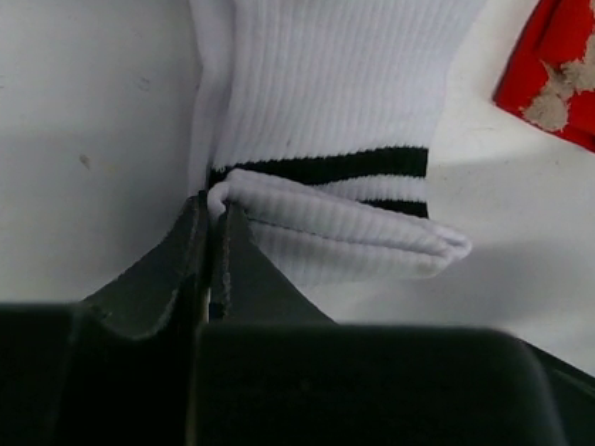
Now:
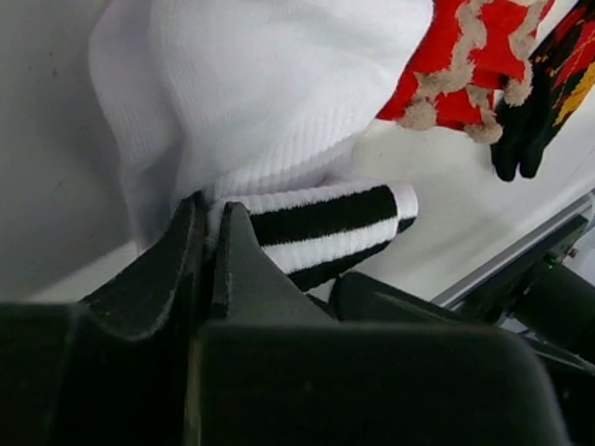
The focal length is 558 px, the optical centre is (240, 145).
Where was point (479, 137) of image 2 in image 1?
out of view
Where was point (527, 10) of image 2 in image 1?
out of view
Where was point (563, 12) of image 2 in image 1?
out of view
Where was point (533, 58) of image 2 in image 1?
out of view
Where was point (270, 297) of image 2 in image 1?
on the gripper
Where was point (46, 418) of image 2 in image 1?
on the gripper
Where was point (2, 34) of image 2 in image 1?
out of view
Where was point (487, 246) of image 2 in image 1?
out of view
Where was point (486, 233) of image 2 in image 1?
out of view
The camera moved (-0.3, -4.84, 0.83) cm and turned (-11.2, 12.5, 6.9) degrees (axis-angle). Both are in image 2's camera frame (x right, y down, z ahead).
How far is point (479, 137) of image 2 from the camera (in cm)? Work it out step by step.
In image 1: out of view, so can't triangulate
Depth by eye ≈ 21.4 cm
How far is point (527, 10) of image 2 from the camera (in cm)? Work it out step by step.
In image 1: out of view, so can't triangulate
Depth by eye ≈ 19.8 cm
